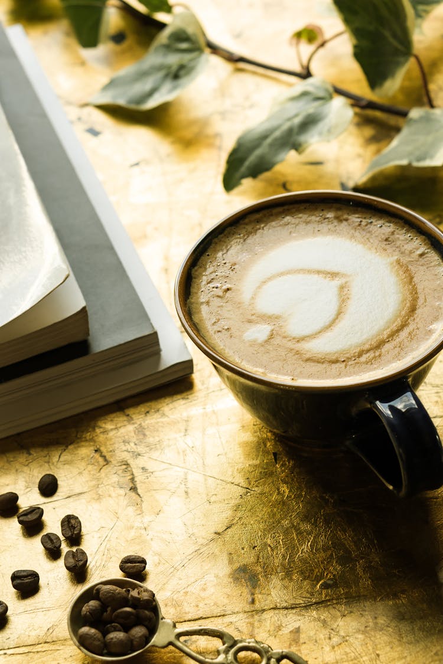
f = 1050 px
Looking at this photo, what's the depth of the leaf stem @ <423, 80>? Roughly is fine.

Maybe 44 centimetres.

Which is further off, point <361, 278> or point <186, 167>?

point <186, 167>

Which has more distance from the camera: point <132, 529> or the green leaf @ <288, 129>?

The green leaf @ <288, 129>, I'd say.

